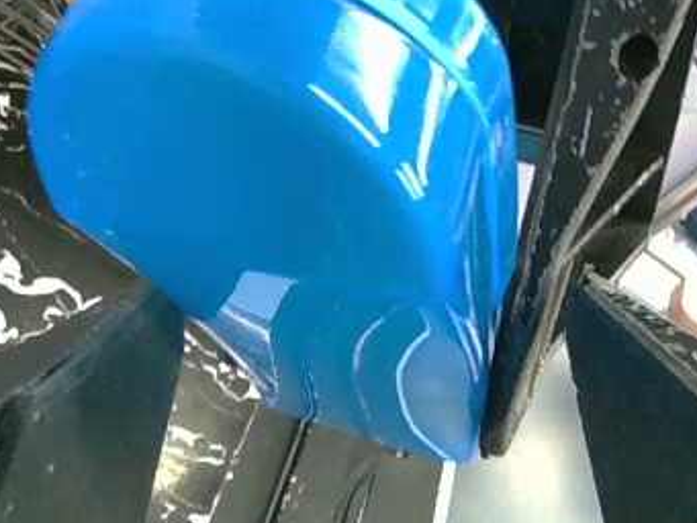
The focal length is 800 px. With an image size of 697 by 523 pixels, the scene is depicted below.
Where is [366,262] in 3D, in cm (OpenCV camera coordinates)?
(0.2, 0.0, 9.6)

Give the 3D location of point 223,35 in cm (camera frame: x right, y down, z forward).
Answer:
(-1.2, -2.2, 7.6)

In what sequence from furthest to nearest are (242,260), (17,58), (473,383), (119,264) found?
(17,58)
(119,264)
(473,383)
(242,260)

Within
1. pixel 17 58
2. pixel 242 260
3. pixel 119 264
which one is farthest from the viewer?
pixel 17 58

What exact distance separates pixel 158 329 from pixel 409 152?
0.071 meters

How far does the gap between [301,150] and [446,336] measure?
39 mm

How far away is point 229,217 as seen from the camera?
0.093 m

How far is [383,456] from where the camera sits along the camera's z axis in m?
0.634

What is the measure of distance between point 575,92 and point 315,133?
3.08 inches

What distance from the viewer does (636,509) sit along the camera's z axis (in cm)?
11.3

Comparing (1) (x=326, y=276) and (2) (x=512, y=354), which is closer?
(1) (x=326, y=276)

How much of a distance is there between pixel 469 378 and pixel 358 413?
2.1 cm

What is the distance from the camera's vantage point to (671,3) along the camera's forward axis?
0.141 meters

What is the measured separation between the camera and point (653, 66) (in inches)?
5.73

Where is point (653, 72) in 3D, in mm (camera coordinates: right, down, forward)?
(58, -36, 146)

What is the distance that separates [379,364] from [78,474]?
4.2 centimetres

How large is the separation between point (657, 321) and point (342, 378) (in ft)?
0.156

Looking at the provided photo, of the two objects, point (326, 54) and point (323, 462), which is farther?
point (323, 462)

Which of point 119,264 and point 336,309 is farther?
point 119,264

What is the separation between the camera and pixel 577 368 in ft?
0.472

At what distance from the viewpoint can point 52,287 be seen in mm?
564

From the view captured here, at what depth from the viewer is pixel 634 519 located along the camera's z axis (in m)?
0.114

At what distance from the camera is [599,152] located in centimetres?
14.5
